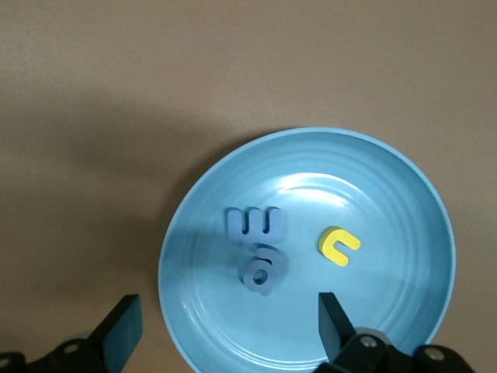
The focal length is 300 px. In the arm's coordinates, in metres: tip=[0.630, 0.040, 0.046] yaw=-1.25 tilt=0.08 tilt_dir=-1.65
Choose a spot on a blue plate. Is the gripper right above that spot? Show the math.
Blue plate: pixel (404, 195)
Where the gripper would land: (229, 264)
Gap right in the image: about 0.121 m
Gap up in the image: about 0.046 m
Image right, in the arm's axes = (cos(yaw), sin(yaw)) = (cos(-1.25), sin(-1.25)) = (0.315, -0.949)
Image up, in the arm's axes = (-sin(yaw), cos(yaw)) = (0.949, 0.315)
Move = gap right * image right + gap up * image up = 0.121 * (0.315, -0.949) + 0.046 * (0.949, 0.315) = (0.082, -0.100) m
New position = tip + move = (0.630, 0.040) + (0.082, -0.100) = (0.712, -0.060) m
Length of the move = sqrt(0.082^2 + (-0.100)^2) = 0.129 m
Lined up (within 0.02 m)? 0.129 >= 0.02, so no
